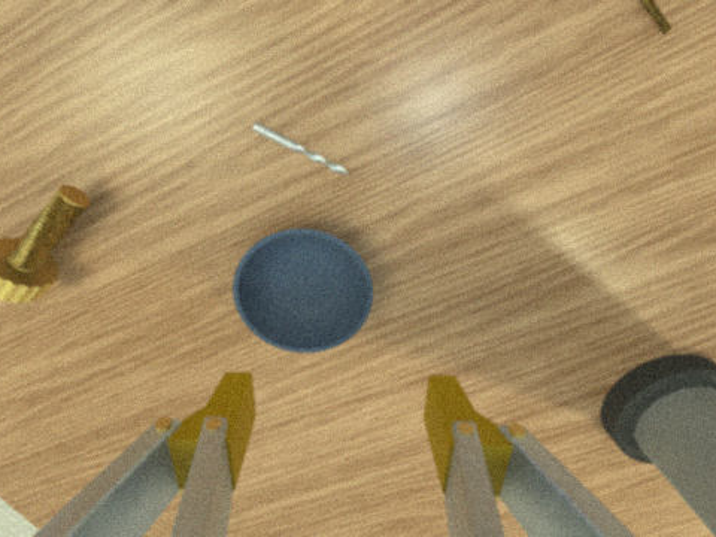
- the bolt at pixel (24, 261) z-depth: 20.9 centimeters
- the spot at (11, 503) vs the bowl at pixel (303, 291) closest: the bowl at pixel (303, 291)
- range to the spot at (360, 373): 28.3 centimeters
